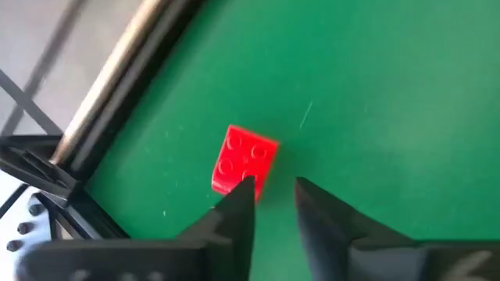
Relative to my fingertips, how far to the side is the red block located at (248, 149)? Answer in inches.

0.5 inches left

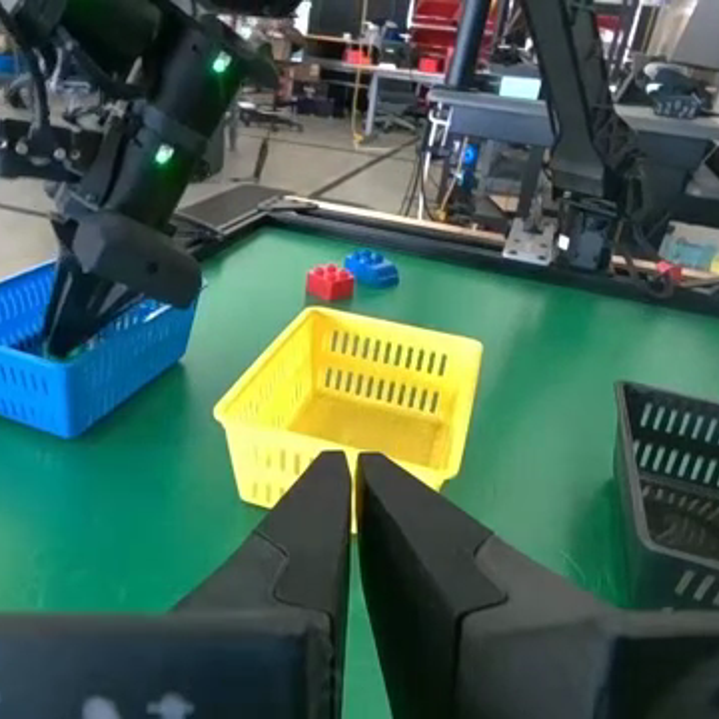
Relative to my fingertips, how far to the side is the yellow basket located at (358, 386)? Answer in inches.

1.3 inches right

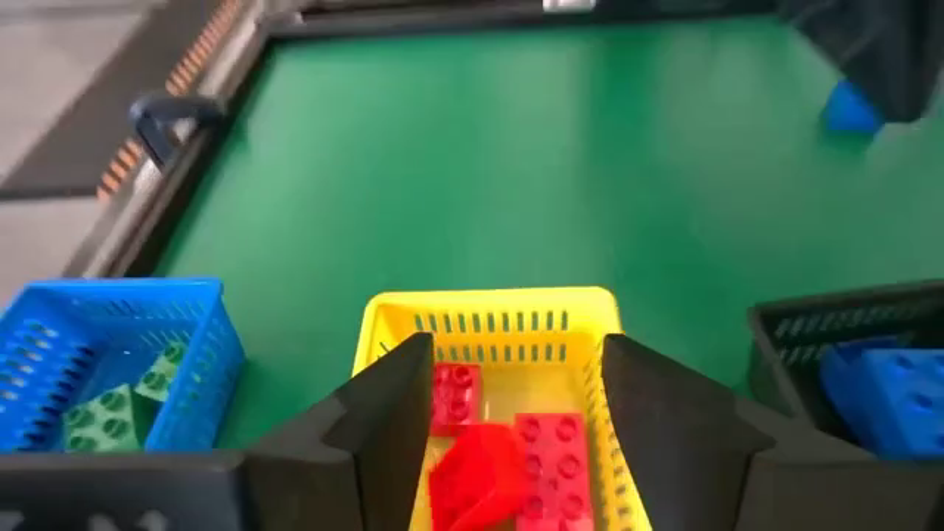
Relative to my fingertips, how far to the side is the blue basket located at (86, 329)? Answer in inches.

9.4 inches left

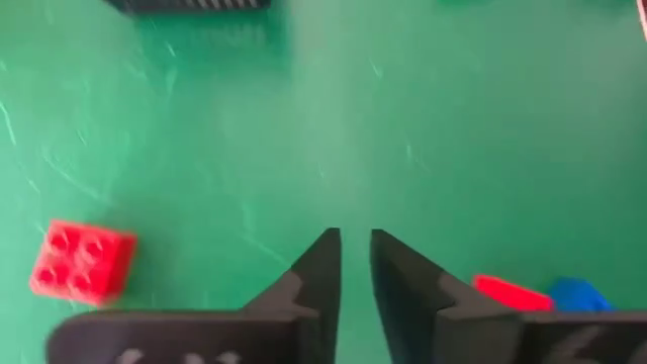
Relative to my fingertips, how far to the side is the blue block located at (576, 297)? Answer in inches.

5.0 inches right

